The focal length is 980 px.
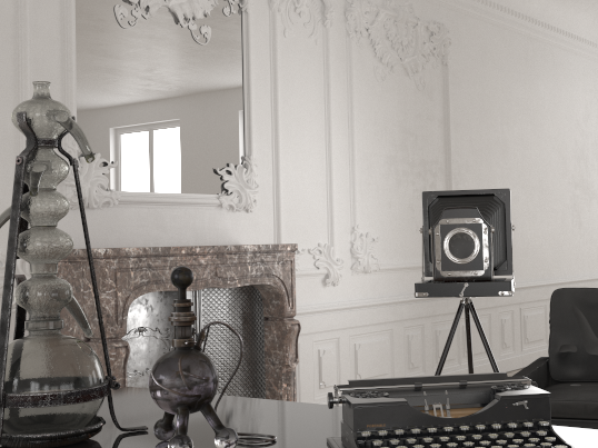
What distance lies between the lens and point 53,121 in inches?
70.2

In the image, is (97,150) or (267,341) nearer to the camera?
(97,150)

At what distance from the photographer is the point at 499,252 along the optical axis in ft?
17.9

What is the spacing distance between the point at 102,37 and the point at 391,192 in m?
2.97

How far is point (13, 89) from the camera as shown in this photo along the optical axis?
5.00 metres

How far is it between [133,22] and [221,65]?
74 cm

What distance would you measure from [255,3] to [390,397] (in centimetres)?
513

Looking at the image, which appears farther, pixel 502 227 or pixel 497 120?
pixel 497 120

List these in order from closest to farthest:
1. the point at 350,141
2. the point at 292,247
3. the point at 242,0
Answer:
the point at 292,247
the point at 242,0
the point at 350,141

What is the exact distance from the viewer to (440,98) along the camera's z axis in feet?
27.3

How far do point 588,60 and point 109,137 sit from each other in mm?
7124

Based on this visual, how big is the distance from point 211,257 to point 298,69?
1935mm

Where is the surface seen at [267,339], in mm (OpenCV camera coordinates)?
(-188, 695, 5957)

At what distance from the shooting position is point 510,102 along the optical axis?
937 cm

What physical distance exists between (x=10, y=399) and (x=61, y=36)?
384 cm

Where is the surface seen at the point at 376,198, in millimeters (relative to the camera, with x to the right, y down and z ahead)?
(593, -196, 7501)

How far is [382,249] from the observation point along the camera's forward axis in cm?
755

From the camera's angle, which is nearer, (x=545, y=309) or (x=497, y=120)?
(x=497, y=120)

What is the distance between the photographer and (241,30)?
6359 millimetres

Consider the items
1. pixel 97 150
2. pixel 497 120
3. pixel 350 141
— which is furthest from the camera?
pixel 497 120

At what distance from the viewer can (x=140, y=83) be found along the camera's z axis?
5665mm

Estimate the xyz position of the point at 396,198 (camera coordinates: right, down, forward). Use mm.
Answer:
(769, -202, 7725)

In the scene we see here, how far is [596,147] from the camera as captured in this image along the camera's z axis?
36.3 ft
